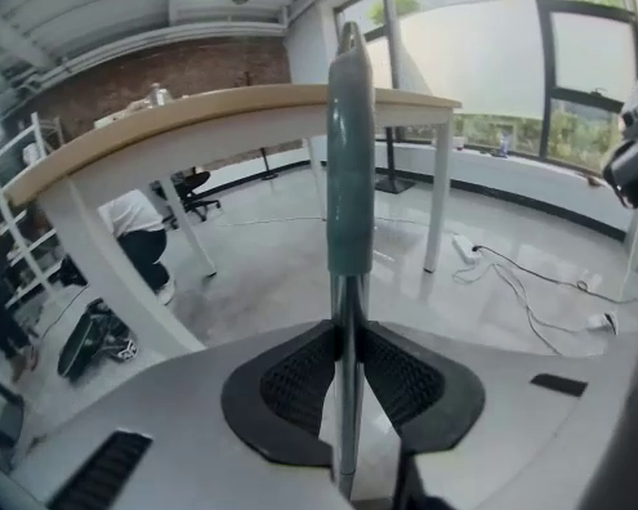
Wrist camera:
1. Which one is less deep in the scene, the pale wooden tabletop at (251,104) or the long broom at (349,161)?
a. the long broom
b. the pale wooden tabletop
a.
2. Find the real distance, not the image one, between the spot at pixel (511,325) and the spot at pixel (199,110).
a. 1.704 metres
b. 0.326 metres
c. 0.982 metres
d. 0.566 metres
c.
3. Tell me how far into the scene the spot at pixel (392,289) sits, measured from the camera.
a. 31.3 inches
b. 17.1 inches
a.
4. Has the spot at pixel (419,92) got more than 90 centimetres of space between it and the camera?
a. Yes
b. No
a.
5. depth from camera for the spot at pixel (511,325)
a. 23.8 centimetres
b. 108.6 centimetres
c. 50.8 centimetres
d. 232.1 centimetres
c.
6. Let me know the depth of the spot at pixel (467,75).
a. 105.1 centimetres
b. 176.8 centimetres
a.
